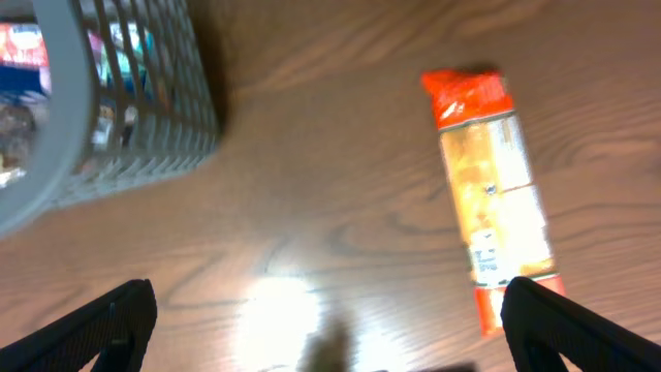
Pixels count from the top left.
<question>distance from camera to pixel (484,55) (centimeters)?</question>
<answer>38.7cm</answer>
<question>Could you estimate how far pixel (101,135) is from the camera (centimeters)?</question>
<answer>19.0cm</answer>
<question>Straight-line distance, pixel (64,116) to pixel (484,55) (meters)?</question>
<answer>0.402m</answer>
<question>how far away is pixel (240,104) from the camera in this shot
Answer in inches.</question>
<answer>16.5in</answer>
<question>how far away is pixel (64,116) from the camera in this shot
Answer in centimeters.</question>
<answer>16.7cm</answer>
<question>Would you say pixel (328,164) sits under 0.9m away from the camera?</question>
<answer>Yep</answer>
